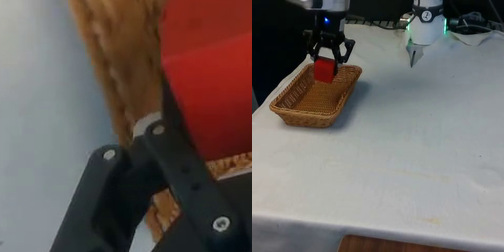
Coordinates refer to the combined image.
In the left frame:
Operator: Estimate the camera's range to pixel [67, 20]. I need it in millimeters. Digits only.
Robot: 363
Operator: How far is it from pixel [82, 157] over to pixel [84, 136]? I need it in millimeters. Digits only.
Robot: 15
Operator: Report the depth value at pixel [4, 6]. I need it in millimeters. Digits only.
Robot: 353
Operator: How far does pixel [82, 157] lie from the point of view of this shot? I need it in millimeters. Digits only.
Robot: 412
